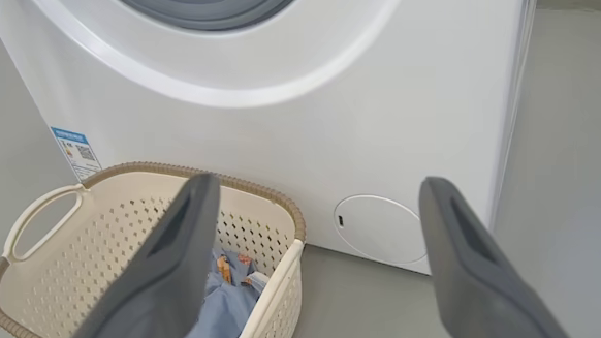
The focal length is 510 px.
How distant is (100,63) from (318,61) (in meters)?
0.26

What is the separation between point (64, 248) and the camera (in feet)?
1.87

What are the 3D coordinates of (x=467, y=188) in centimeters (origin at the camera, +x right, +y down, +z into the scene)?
(14.7, 1.7, 45.7)

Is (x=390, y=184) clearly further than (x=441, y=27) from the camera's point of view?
Yes

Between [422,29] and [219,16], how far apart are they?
0.644 ft

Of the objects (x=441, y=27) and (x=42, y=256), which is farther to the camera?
(x=42, y=256)

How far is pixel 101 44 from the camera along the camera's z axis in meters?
0.55

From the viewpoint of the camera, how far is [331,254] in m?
0.63

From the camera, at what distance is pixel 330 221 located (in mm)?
570

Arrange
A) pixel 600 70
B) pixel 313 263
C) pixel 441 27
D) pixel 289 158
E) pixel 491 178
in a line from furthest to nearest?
pixel 600 70 > pixel 313 263 > pixel 289 158 > pixel 491 178 > pixel 441 27

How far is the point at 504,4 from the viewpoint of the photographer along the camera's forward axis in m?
0.34

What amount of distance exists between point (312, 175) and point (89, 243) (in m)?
0.27

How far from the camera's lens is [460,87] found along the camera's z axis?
0.39 meters

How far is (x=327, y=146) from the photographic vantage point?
1.626 feet

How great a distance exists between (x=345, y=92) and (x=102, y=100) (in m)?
0.31

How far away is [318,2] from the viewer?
1.355 ft

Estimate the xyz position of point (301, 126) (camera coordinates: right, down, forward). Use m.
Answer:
(0.000, -0.041, 0.493)

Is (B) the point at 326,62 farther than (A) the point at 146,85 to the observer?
No

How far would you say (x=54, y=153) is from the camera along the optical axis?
869mm

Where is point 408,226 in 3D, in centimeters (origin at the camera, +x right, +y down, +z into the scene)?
(10.8, 5.7, 52.4)

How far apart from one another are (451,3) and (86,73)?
1.378ft

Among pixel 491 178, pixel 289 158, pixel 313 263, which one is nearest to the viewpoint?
pixel 491 178

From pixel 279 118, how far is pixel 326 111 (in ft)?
0.18
